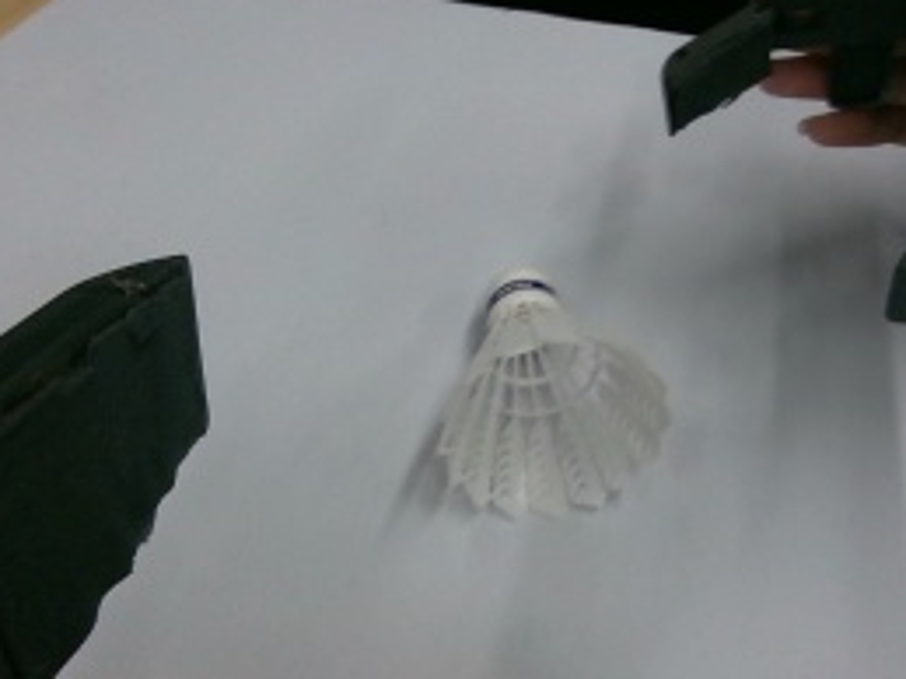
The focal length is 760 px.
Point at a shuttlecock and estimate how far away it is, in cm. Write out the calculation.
Location: (554, 407)
Opposite edges: (472, 361), (623, 486)
Apparent size = √((623 − 472)² + (486 − 361)²) = 196 px
Real size ≈ 6.3 cm
Distance = focal length × real size ÷ apparent size = 760 × 6.3 ÷ 196 = 24.4 cm
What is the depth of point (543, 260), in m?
0.294
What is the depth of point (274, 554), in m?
0.211
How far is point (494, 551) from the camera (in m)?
0.215
